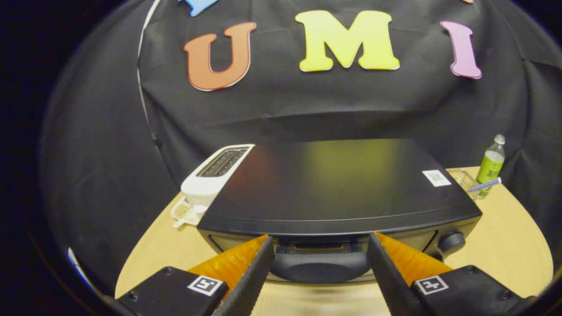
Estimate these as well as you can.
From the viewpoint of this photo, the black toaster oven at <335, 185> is 21.2 centimeters away.
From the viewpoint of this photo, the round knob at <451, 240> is 11.6 centimeters away.
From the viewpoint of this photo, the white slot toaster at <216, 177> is 33.5 centimeters away.
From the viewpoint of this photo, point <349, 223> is 15.3 centimeters away.
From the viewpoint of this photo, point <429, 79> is 45.4 centimeters away.
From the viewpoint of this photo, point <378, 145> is 29.2 centimeters away.
